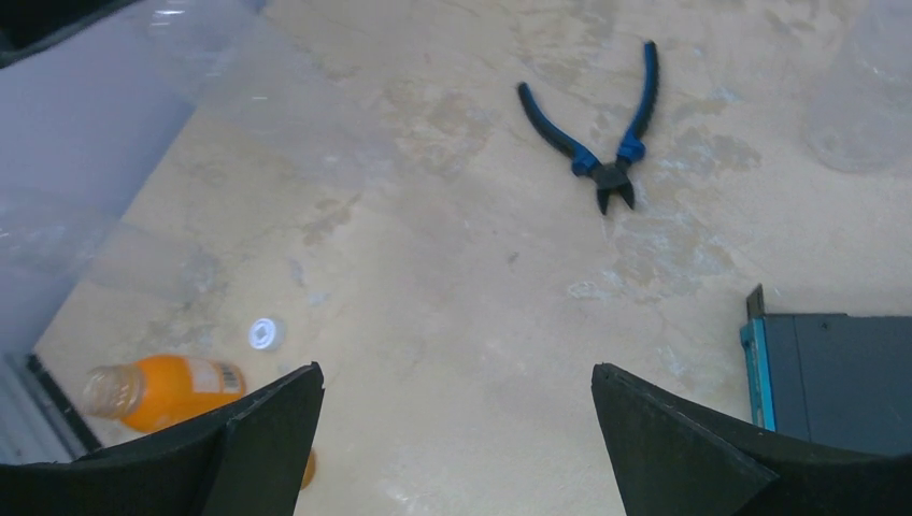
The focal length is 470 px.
If the camera were level and pointing due south, would the small orange bottle at (153, 392) be toward the east or west?
East.
If a curtain were drawn across the photo starting from the right edge, would the white cap at (267, 330) be hidden before the centre is?
No.
